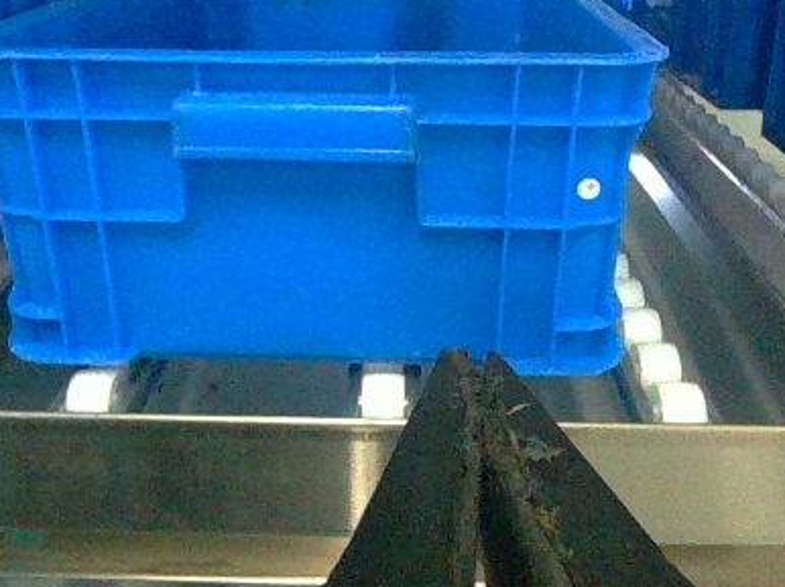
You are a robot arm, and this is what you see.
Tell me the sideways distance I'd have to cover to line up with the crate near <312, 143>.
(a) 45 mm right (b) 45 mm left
(b)
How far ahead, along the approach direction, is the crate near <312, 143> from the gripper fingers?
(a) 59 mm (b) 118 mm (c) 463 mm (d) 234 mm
(d)
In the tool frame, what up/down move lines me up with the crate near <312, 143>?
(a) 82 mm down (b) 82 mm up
(a)
